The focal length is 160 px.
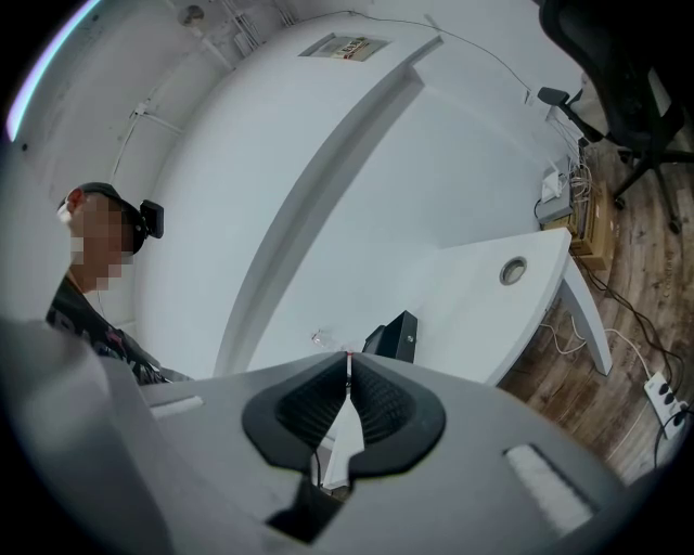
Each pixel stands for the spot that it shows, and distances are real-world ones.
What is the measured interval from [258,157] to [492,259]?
105.1 centimetres

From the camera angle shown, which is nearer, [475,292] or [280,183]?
[475,292]

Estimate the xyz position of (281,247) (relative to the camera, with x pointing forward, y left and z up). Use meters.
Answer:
(0.831, 0.363, 0.141)

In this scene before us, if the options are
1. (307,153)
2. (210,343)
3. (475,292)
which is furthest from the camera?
(210,343)

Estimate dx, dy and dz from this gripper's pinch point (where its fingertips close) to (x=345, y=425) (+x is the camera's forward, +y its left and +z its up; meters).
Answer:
(0.339, 0.007, -0.469)

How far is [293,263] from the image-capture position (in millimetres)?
828

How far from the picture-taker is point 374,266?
2.520ft

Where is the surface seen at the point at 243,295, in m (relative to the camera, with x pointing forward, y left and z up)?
(0.765, 0.553, -0.111)

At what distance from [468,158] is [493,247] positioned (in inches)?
27.16

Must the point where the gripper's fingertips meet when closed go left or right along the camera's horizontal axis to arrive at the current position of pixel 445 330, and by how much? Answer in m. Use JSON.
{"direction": "right", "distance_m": 0.242}

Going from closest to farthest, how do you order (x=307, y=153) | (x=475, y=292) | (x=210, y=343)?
(x=475, y=292) < (x=307, y=153) < (x=210, y=343)

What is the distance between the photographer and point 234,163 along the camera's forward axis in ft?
2.320

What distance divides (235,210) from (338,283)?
0.655 m

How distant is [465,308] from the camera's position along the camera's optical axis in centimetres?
33.1

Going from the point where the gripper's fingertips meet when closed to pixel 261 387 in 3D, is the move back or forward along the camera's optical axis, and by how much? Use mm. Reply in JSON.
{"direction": "back", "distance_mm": 53}

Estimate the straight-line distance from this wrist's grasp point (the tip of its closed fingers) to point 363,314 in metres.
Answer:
0.705

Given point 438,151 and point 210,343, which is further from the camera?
point 210,343

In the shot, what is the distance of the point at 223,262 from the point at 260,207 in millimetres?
359

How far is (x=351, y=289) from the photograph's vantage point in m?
0.791

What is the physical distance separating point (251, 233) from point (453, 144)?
3.766ft

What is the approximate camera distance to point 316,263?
0.809 meters

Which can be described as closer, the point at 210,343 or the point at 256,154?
the point at 256,154

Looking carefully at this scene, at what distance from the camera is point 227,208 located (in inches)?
28.63

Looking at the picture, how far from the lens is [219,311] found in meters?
0.766

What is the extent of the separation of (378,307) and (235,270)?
0.735 meters

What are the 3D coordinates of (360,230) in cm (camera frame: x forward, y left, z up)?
(76.5, -5.3, 20.9)

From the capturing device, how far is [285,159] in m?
0.645
